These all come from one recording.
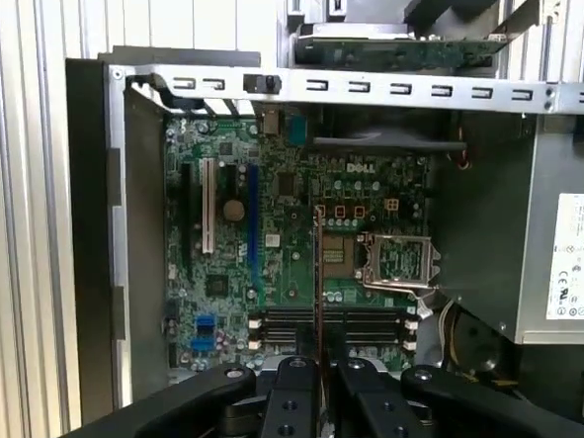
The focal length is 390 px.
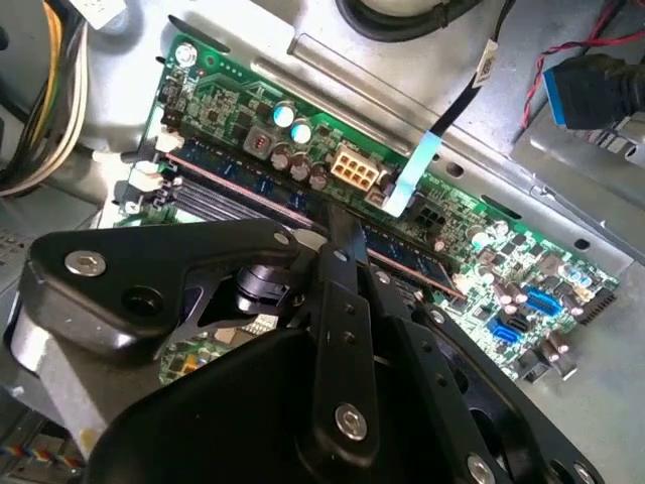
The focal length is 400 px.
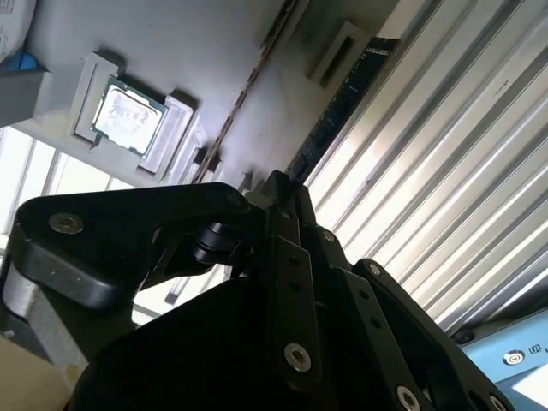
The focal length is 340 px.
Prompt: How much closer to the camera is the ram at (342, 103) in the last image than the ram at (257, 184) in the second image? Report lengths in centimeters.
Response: 2.6 centimetres

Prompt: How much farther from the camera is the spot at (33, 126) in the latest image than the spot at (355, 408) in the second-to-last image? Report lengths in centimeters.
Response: 14.8 centimetres

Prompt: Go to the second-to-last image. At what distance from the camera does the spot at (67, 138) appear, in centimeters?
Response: about 16.5 centimetres

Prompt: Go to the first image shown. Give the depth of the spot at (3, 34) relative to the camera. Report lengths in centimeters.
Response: about 35.5 centimetres

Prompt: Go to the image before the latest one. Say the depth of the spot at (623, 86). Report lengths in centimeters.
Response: about 11.8 centimetres

